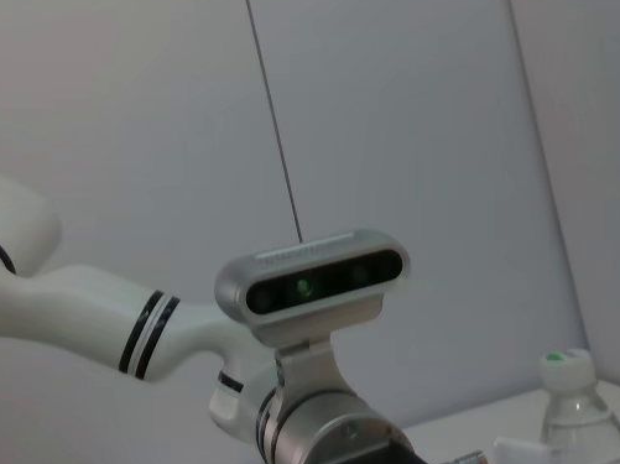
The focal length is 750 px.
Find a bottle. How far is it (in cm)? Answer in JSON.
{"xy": [583, 433], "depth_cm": 45.6}
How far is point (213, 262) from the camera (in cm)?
89.9
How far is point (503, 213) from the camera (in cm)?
97.6
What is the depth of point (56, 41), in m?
0.858
